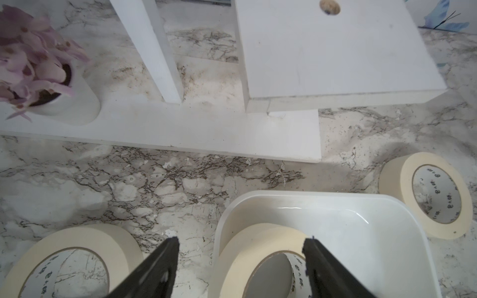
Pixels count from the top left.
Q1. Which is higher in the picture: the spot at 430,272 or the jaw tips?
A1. In the picture, the jaw tips appear higher than the spot at 430,272.

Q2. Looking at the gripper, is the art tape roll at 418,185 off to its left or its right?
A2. It's right for the art tape roll at 418,185.

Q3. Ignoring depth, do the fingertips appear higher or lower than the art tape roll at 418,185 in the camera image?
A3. In the camera image, the fingertips appear lower than the art tape roll at 418,185.

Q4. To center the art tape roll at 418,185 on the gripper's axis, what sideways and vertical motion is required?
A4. Shift 0.294 m to the right and 0.083 m down.

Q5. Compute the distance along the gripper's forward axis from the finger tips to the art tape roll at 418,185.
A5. Estimated 0.160 m.

